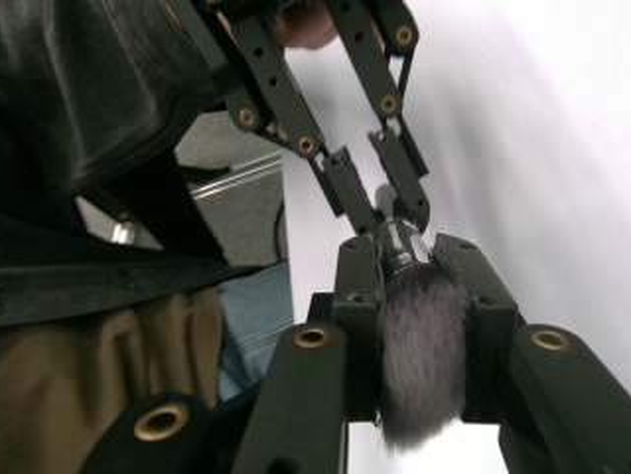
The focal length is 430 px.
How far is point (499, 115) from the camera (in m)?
0.275
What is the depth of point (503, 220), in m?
0.235
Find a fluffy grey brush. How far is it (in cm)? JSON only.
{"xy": [422, 315], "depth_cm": 8.8}
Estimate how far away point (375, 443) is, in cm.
19.6
